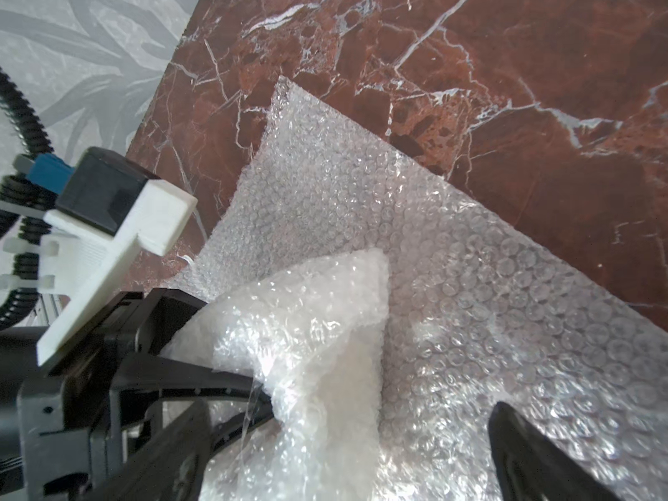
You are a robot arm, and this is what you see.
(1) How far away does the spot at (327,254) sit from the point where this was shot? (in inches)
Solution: about 9.3 inches
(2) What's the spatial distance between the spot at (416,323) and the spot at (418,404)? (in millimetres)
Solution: about 47 millimetres
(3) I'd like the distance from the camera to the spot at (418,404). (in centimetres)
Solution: about 17.7 centimetres
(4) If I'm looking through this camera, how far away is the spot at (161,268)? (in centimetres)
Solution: about 36.3 centimetres
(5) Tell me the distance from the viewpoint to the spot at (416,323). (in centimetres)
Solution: about 18.8 centimetres
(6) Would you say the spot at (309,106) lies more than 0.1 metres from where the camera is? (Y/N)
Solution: Y
